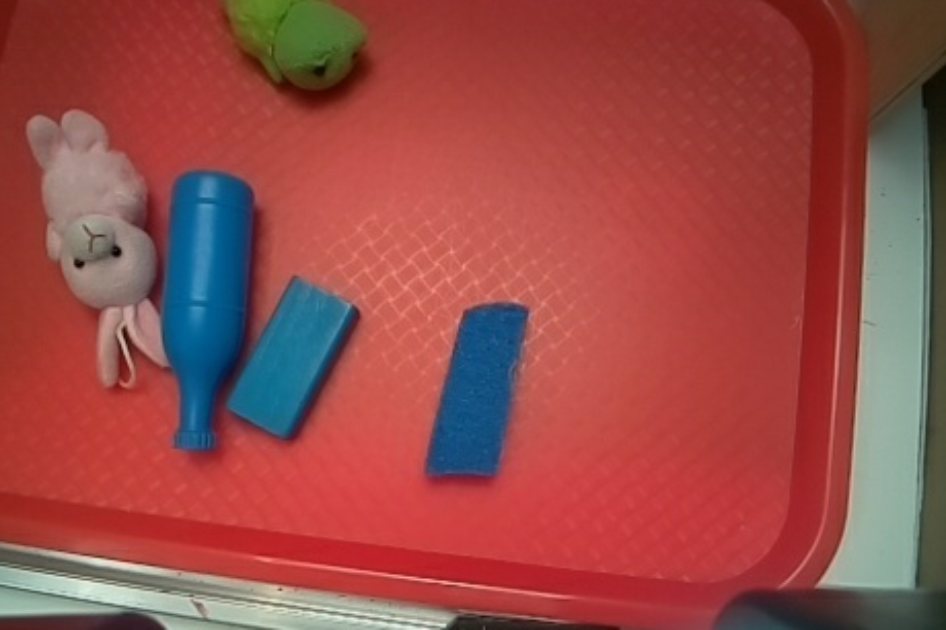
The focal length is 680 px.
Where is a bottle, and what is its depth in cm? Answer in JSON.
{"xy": [208, 299], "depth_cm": 27.2}
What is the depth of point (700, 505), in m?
0.281
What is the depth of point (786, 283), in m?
0.289
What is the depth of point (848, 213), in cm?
27.6
